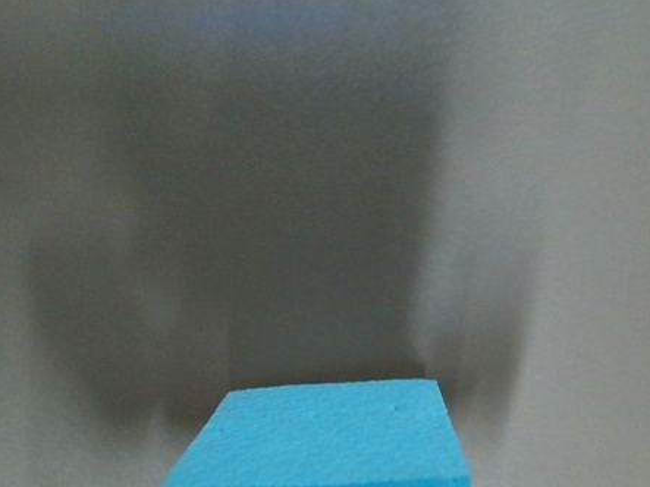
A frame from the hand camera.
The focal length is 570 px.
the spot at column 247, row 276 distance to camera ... 6 inches.
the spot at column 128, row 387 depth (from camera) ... 6 inches.
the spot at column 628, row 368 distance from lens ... 7 inches.
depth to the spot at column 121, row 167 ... 6 inches.
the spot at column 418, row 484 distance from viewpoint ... 4 inches.
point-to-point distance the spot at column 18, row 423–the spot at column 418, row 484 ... 5 inches.
